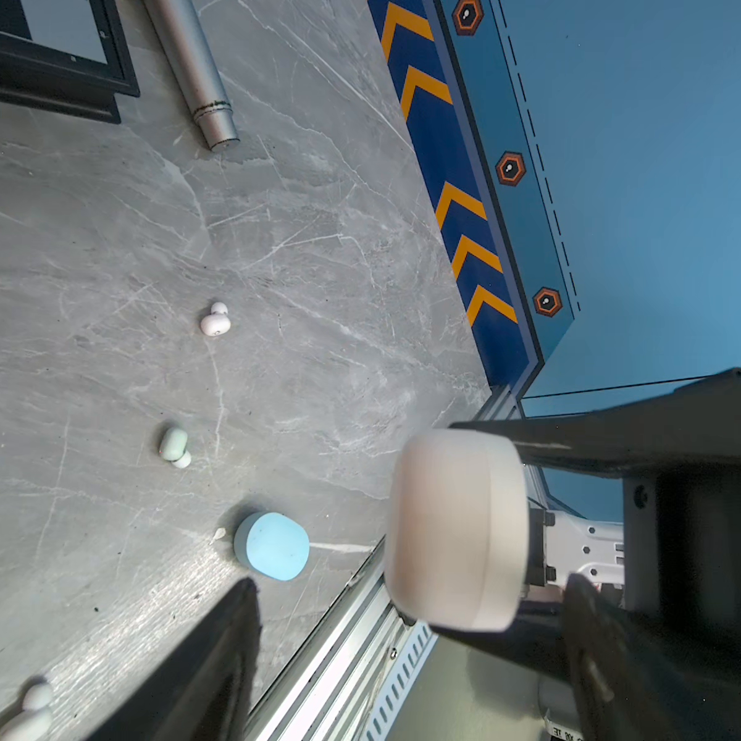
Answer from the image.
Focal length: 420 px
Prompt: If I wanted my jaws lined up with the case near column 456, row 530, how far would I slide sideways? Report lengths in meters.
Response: 0.01 metres to the right

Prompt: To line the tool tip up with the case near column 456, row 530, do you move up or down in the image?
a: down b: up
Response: b

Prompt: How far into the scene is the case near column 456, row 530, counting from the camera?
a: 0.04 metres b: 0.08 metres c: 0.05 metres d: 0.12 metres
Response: b

